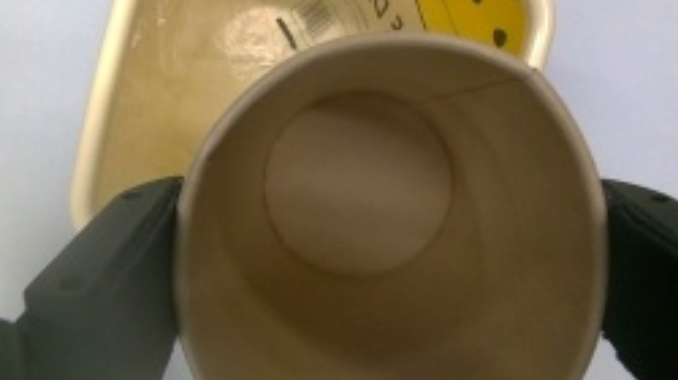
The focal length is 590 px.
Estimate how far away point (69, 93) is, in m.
0.355
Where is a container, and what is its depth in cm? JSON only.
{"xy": [115, 85], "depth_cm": 21.8}
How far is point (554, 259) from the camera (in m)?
0.096
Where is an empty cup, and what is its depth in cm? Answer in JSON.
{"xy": [389, 261], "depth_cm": 16.8}
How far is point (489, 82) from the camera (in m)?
0.092
